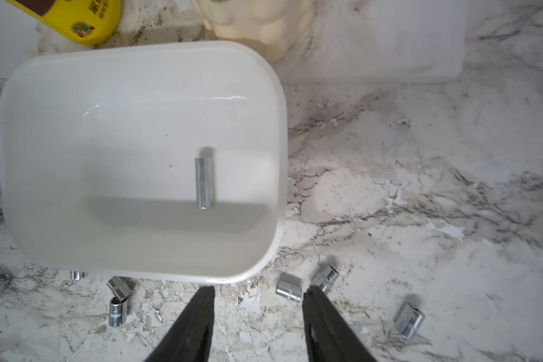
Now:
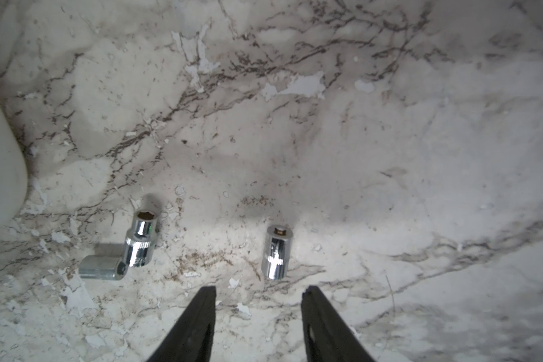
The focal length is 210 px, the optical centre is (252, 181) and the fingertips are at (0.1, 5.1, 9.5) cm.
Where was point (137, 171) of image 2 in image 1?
[332, 240]
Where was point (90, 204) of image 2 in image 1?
[292, 247]
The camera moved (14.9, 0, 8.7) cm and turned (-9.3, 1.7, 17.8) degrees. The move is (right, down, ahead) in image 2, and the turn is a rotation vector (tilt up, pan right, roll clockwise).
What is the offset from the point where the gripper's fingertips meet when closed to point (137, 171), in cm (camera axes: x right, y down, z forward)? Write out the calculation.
Match in image 1: (332, 240)
Lens distortion: small
Corrected for the turn = (332, 240) rotated by (9.3, -1.7, -17.8) degrees = (332, 179)
Parallax in x = 332 - 137 = 195 px
Pixels from centre = 332 - 252 = 80 px
Depth = (focal length · move right - pixels from centre · move ahead) / parallax = (210 · 14.9 - 80 · 8.7) / 195 = (3129 - 696) / 195 = 2433 / 195 = 12.5 cm
Right of the camera = (x - centre x) · depth / focal length = (137 - 252) · 12.5 / 210 = -6.8 cm
Down from the camera = (y - centre y) · depth / focal length = (171 - 181) · 12.5 / 210 = -0.6 cm
Offset = (right, down, depth) - fingertips = (-6.8, -0.6, 12.5) - (0.1, 5.1, 9.5) = (-6.9, -5.7, 3.0) cm
Would closing now pinch that exact spot? no
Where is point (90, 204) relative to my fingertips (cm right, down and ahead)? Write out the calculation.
Match in image 1: (292, 247)
Lens distortion: small
Corrected for the turn = (292, 247) rotated by (9.3, -1.7, -17.8) degrees = (297, 198)
Parallax in x = 297 - 90 = 207 px
Pixels from centre = 297 - 252 = 45 px
Depth = (focal length · move right - pixels from centre · move ahead) / parallax = (210 · 14.9 - 45 · 8.7) / 207 = (3129 - 391.5) / 207 = 2737.5 / 207 = 13.2 cm
Right of the camera ≈ -10.3 cm
Down from the camera ≈ 1.3 cm
Offset = (right, down, depth) - fingertips = (-10.3, 1.3, 13.2) - (0.1, 5.1, 9.5) = (-10.4, -3.8, 3.7) cm
Would closing now pinch that exact spot? no
